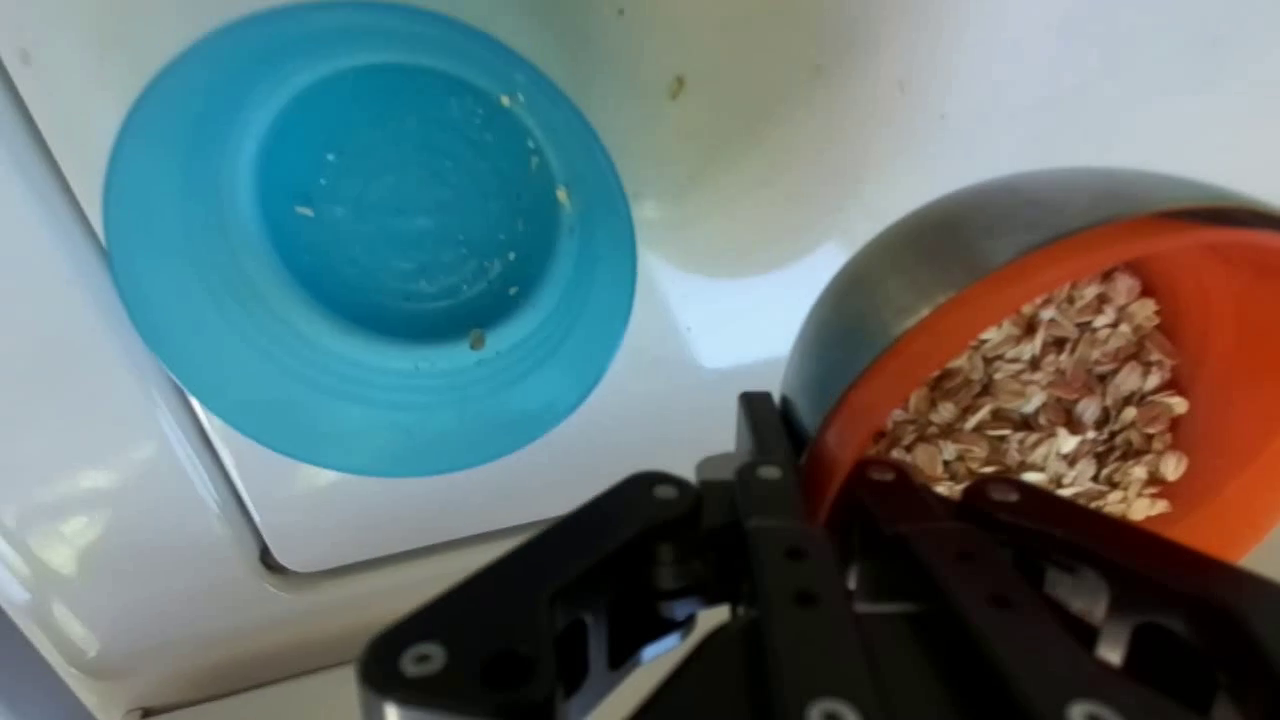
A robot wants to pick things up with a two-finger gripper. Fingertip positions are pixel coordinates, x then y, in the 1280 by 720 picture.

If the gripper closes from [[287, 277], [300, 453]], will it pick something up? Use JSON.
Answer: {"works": false, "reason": "slips"}

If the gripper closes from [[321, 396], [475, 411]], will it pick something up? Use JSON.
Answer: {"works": false, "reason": "too_narrow"}

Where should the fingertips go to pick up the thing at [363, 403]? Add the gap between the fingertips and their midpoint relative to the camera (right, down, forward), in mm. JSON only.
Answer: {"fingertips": [[224, 430], [368, 309]], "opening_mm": 60, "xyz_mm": [-103, 2, 216]}

